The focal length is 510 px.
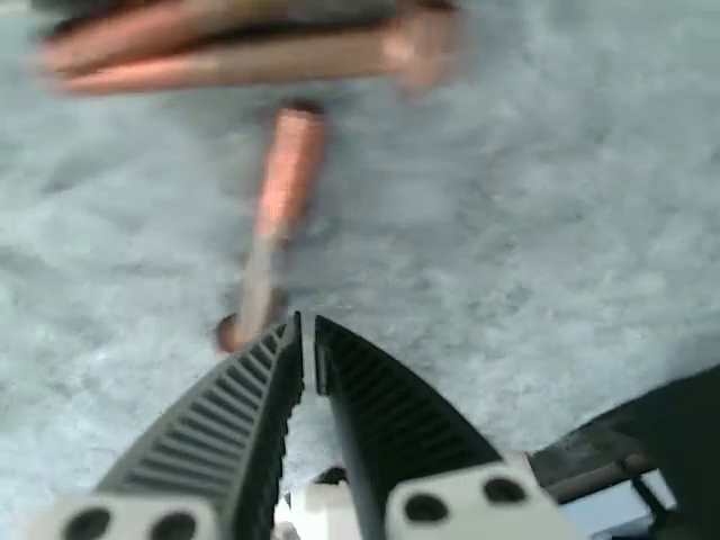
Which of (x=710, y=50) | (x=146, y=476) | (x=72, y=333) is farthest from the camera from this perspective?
(x=72, y=333)

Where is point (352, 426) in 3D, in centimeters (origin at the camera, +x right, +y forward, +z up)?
(-0.1, 9.4, -2.8)

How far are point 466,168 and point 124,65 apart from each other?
0.244 feet

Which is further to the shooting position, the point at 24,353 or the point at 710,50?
the point at 24,353

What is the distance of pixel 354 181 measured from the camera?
11.9 centimetres

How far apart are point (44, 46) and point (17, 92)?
11mm

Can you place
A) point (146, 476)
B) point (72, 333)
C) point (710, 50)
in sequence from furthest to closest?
1. point (72, 333)
2. point (710, 50)
3. point (146, 476)

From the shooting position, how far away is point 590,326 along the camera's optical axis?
15.8cm

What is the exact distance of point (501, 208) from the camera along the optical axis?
0.127 metres

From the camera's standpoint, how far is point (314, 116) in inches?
4.09

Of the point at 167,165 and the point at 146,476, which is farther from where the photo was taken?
the point at 167,165

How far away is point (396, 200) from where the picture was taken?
0.123 m

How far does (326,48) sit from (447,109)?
29 mm

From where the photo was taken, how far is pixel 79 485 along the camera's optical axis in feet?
0.621

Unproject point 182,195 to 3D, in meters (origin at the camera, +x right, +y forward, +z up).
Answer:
(-0.039, 0.114, 0.017)

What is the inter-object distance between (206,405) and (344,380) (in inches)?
1.08

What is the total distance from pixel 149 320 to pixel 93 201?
3.7cm

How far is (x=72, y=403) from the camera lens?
159 millimetres

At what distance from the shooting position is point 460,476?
7.7cm

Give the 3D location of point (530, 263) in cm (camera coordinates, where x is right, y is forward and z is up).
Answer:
(4.7, 13.9, 0.2)

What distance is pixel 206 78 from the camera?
9.8 cm

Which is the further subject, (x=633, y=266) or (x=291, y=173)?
(x=633, y=266)

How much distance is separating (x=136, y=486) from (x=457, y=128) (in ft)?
0.301
